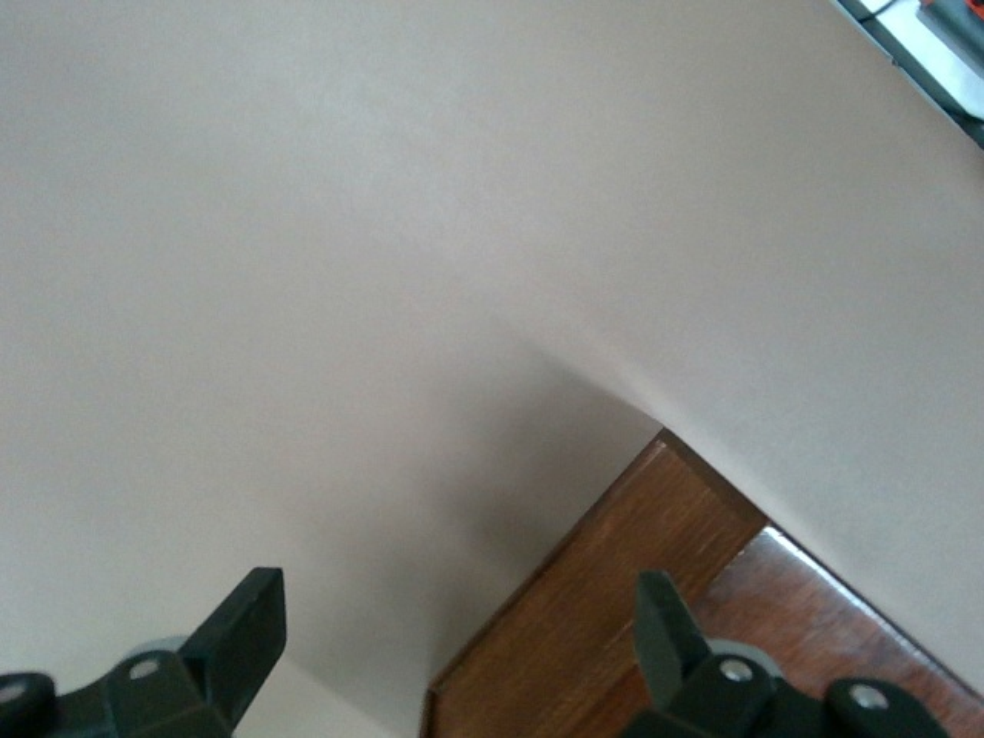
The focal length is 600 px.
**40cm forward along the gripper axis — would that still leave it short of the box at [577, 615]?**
No

